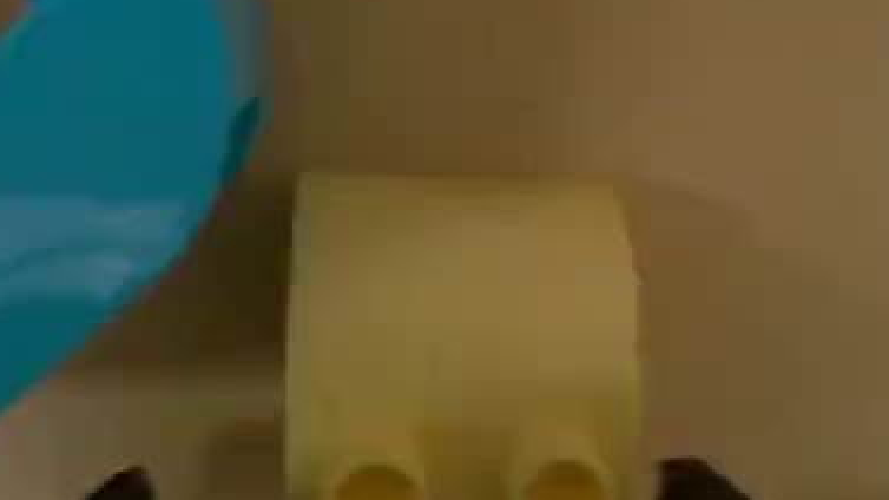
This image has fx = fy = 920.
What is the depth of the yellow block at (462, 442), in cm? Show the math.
True size ≈ 3.2 cm
Edges: (284, 442), (642, 442)
Size in pixels = 642 - 284 = 358 px
Depth = focal length × true size / size in pixels = 920 × 3.2 / 358 = 8.2 cm
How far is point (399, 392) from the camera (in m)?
0.08
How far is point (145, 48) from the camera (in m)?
0.06
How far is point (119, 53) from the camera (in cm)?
6.3
